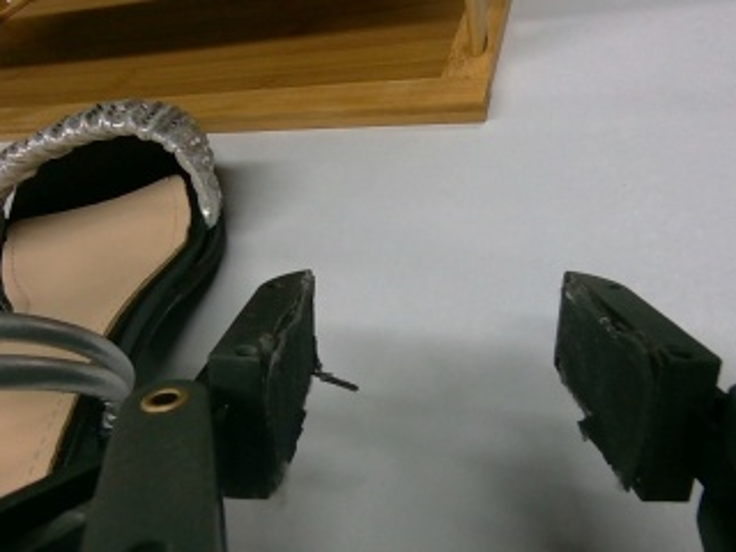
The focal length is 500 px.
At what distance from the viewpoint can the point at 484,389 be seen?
0.419 feet

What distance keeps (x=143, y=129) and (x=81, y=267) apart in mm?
51

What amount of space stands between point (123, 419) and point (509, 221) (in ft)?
0.424

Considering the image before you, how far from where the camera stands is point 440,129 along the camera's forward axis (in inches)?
7.95

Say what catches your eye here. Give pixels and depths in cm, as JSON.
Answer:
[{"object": "three-tier bamboo shoe rack", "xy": [228, 58], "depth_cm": 28.8}]

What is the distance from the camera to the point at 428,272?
0.514 feet

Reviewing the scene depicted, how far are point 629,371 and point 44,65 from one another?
1.372 ft

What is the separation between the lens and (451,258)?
158 mm

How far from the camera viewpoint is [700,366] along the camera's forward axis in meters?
0.063

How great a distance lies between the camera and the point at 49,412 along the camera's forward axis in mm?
102

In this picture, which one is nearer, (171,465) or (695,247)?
(171,465)

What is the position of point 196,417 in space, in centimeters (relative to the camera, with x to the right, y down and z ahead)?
(-2.2, 1.8, 6.4)

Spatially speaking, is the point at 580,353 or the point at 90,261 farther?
the point at 90,261

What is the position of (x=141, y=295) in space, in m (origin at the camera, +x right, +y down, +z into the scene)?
(-0.063, 0.005, 0.141)

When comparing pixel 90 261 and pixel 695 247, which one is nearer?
pixel 695 247

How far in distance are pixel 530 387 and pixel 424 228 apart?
0.066m

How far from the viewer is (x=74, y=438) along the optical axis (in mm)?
98

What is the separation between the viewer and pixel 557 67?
0.210 meters
